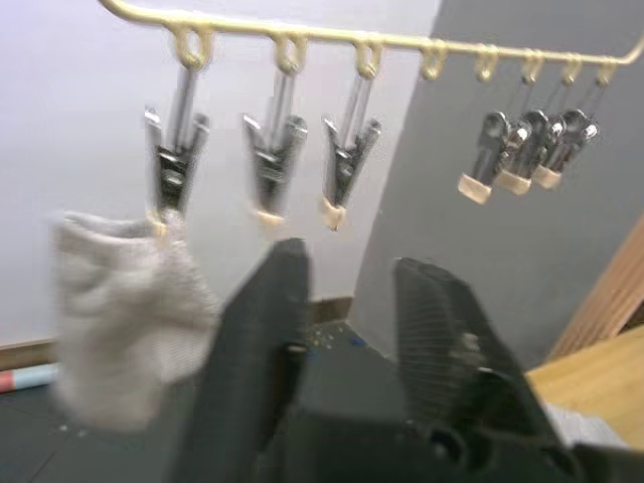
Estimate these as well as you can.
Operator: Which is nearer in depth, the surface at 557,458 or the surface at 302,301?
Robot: The surface at 557,458 is the nearer one.
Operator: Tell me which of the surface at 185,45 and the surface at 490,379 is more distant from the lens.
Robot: The surface at 185,45 is farther.
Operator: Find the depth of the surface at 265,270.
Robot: It's roughly 8.2 cm from the lens.
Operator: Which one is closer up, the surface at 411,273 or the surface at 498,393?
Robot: The surface at 498,393 is nearer.
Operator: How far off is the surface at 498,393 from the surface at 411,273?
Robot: My estimate is 3.6 cm.
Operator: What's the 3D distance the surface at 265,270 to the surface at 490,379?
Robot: Roughly 4.6 cm in a straight line.
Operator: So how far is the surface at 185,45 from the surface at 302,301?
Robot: Roughly 14.2 cm in a straight line.
